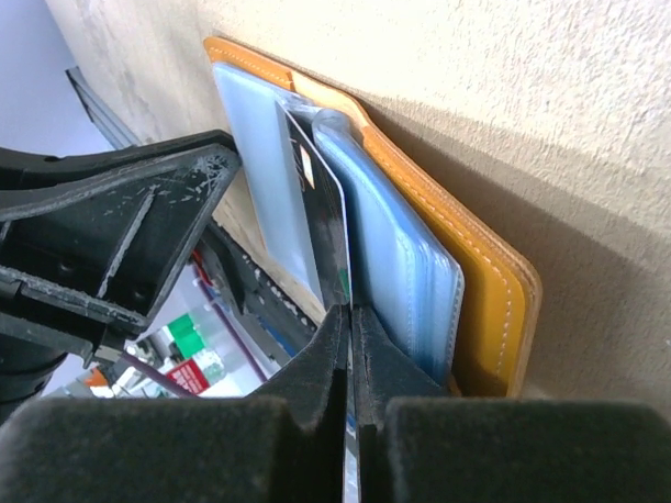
Input: Is point 196,79 nearer the camera than point 339,154, or is it the reverse?
Output: point 339,154
Input: What depth would a depth sensor at the camera report for point 123,288? [m] Round it. Number only.
Output: 0.21
Input: is point 481,129 further away than 0.049 meters from cam
Output: Yes.
Input: Point 310,284 vs point 582,306, which is nearer the lens?
Output: point 582,306
Input: Tell me the distance from the camera to point 36,261. [m] Round it. Number only.
Output: 0.19
